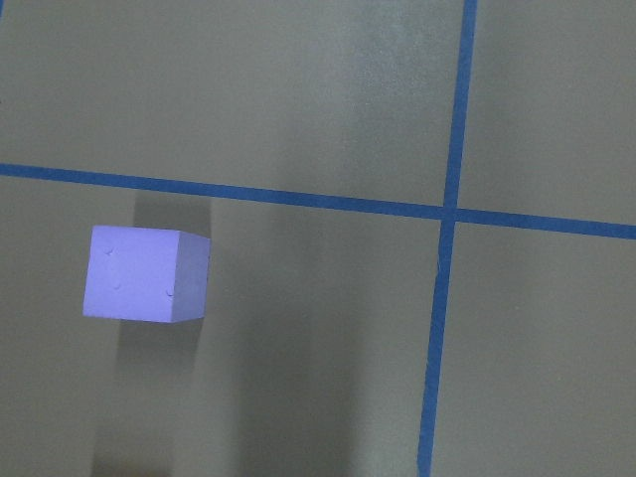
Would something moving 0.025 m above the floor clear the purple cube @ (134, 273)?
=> no
